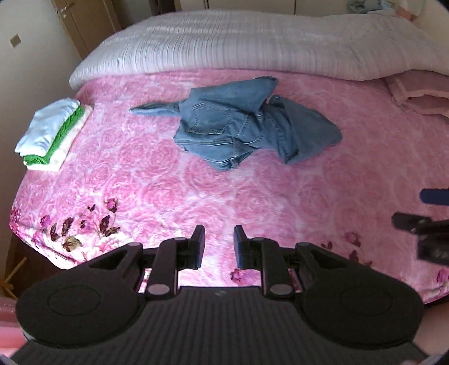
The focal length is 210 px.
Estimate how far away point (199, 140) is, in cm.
52.2
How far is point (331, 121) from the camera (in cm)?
61.1
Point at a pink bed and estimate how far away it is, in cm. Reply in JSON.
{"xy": [196, 196], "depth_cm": 51.4}
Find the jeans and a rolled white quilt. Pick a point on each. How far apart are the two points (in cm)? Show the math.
Jeans: pixel (247, 121), depth ≈ 48.2 cm
Rolled white quilt: pixel (252, 42), depth ≈ 69.8 cm
Gap in the image plane ≈ 40.6 cm
Depth gap = 69.8 − 48.2 = 21.6 cm
Straight-line distance = √(gap in the image plane² + depth gap²) = √(40.6² + 21.6²) = 46.0 cm
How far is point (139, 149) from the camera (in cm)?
60.9
